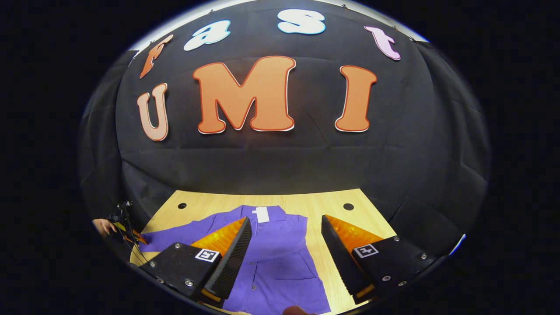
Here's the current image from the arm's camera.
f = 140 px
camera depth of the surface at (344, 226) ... 0.11 m.
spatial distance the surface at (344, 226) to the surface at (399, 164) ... 0.73 m.
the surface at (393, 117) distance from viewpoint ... 0.43 m.
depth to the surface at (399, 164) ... 0.56 m.
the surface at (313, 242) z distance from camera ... 0.40 m.
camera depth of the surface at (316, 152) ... 0.54 m.
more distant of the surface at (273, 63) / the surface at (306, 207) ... The surface at (306, 207).
